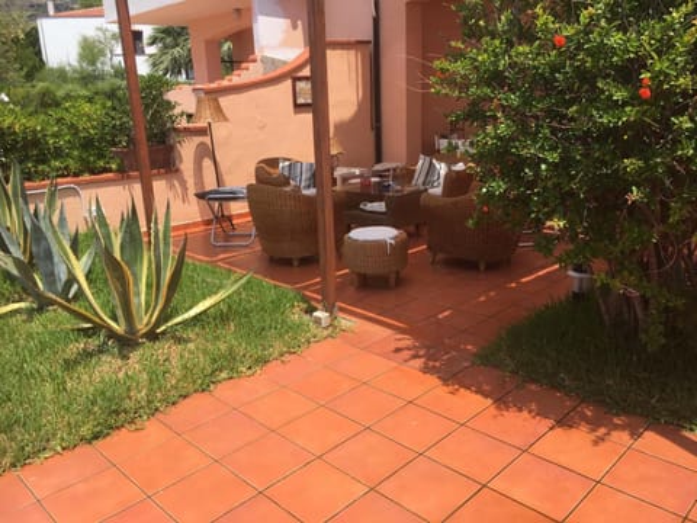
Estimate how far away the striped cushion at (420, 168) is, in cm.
673.2
